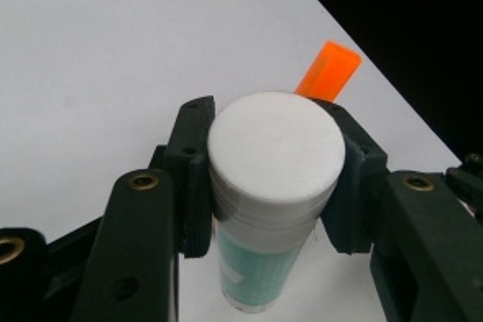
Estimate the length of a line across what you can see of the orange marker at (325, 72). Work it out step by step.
Real size ≈ 2.3 cm
Edges: (312, 63), (343, 84)
Size in the image = sqrt((343 - 312)^2 + (84 - 63)^2) = 37 px
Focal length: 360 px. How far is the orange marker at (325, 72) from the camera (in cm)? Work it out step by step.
Depth = focal length * real size / size in the image = 360 * 2.3 / 37 = 22.4 cm
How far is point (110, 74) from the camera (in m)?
0.29
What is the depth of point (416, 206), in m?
0.07
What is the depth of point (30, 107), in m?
0.24
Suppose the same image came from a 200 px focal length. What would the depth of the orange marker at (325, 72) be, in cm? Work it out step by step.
Depth = focal length * real size / size in the image = 200 * 2.3 / 37 = 12.4 cm
